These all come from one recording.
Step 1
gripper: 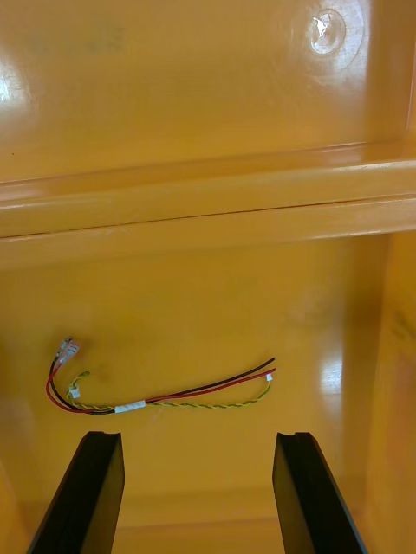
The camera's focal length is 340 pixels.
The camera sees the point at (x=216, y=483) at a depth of 29 cm.
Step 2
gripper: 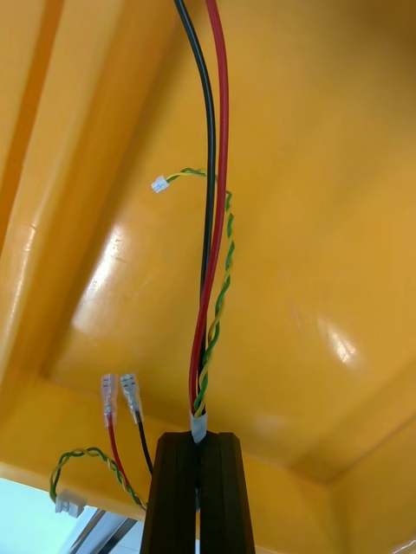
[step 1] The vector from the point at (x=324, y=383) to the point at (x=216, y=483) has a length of 13 cm.
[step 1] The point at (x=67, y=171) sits 20 cm from the camera.
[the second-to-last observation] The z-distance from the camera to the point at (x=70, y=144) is 19 cm.
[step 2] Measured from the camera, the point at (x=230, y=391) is 25 cm away.
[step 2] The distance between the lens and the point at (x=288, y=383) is 25 cm.
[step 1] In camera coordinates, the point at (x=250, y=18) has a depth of 17 cm.
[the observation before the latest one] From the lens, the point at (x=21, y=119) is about 19 cm away.
